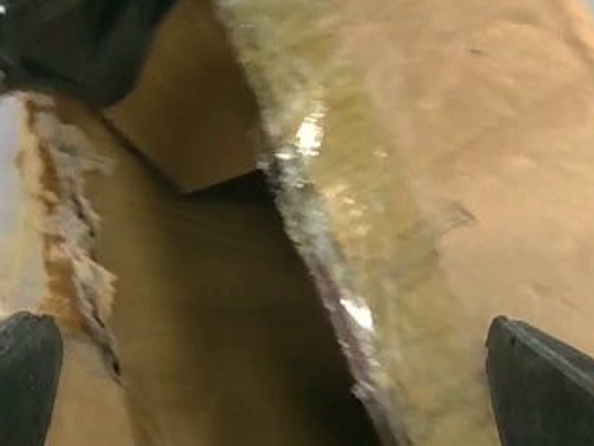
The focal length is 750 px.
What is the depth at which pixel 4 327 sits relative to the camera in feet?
0.433

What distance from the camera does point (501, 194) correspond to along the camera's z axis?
176 mm

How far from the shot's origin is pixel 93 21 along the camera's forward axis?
0.147m

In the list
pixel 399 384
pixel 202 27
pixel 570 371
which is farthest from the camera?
pixel 202 27

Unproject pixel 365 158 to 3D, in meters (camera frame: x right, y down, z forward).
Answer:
(0.017, -0.016, 0.186)

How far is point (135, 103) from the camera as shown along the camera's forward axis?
0.205 metres

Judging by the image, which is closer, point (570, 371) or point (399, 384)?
point (570, 371)

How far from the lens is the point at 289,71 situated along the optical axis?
197mm

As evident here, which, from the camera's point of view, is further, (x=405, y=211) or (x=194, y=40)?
(x=194, y=40)

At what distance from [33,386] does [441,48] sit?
123mm

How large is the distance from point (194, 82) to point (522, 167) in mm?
97

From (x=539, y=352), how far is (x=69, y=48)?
10.2cm

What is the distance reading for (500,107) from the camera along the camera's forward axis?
7.09 inches

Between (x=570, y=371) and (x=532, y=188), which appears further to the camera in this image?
(x=532, y=188)

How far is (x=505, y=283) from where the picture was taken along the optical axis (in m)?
0.171

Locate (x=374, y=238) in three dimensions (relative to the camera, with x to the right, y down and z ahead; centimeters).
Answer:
(1.9, 0.4, 18.0)

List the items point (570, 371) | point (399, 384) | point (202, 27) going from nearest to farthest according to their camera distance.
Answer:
point (570, 371) → point (399, 384) → point (202, 27)

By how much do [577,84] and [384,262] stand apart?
6.1cm

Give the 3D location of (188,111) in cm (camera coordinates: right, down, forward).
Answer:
(-3.2, -3.3, 21.9)

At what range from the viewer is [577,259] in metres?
0.166

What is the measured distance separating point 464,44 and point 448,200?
0.039 m

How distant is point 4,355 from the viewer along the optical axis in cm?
12.1
